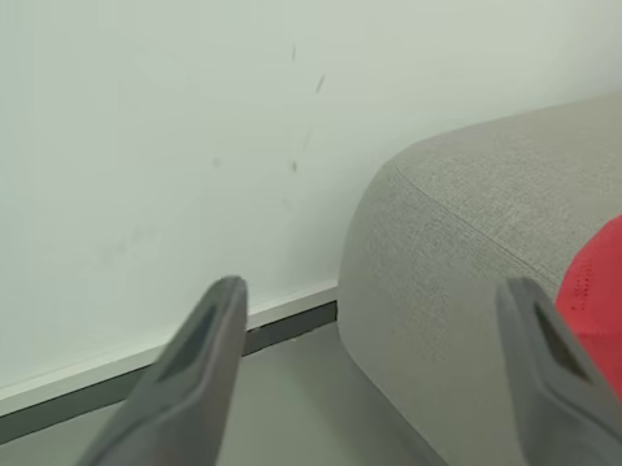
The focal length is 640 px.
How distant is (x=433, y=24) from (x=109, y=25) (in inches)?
13.95

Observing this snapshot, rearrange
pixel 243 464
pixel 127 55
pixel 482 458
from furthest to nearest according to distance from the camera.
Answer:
1. pixel 243 464
2. pixel 127 55
3. pixel 482 458

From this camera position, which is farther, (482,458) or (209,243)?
(209,243)

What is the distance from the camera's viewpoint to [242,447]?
2.272ft

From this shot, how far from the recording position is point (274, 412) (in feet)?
2.419

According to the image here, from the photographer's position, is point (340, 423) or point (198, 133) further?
point (340, 423)

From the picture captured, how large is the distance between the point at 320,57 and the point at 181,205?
21.0 cm

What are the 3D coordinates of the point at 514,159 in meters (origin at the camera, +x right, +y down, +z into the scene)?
(0.186, -0.068, 0.563)

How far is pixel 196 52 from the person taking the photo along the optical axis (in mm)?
600

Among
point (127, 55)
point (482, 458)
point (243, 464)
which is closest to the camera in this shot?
point (482, 458)

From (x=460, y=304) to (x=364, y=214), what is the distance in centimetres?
14.6

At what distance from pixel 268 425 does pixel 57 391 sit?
229mm

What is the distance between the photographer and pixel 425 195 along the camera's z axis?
55.5cm

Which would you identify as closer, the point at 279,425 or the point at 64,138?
the point at 64,138

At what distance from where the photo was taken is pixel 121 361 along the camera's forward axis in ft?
2.306

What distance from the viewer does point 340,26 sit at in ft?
2.173

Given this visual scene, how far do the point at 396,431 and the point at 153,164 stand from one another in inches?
15.55

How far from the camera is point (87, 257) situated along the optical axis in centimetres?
63.9

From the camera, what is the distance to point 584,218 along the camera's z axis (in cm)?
48.3

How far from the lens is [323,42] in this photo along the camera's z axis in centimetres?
66.0

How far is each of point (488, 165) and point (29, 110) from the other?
15.61 inches

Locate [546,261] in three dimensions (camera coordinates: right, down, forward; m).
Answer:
(0.180, 0.021, 0.464)

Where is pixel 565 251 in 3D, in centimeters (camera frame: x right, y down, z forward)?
(19.5, 1.3, 46.4)
